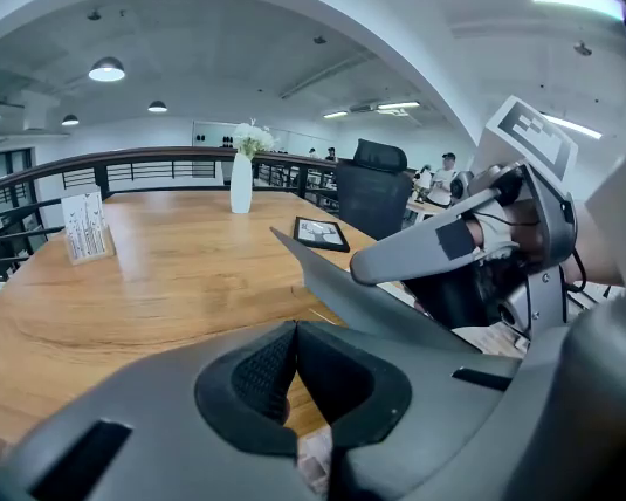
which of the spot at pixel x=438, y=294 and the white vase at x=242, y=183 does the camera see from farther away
The white vase at x=242, y=183.
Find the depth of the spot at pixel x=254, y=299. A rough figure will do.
26 centimeters.
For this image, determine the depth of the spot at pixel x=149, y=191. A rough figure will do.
66 centimeters.
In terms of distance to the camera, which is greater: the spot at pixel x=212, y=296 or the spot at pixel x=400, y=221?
The spot at pixel x=400, y=221.
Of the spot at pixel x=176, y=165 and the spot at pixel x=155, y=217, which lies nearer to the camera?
The spot at pixel x=155, y=217.
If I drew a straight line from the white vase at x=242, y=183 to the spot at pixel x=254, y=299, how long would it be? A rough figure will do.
43 centimeters.
